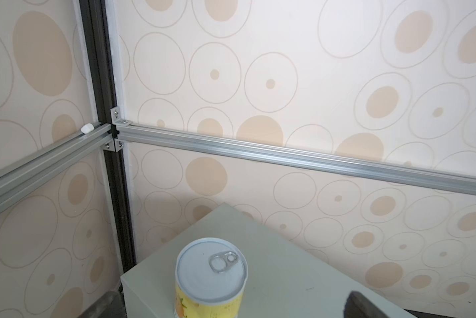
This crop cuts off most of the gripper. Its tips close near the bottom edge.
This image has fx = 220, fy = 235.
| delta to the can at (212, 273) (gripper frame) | 0.7 in left, 3.7 in down and 3.9 in forward. |
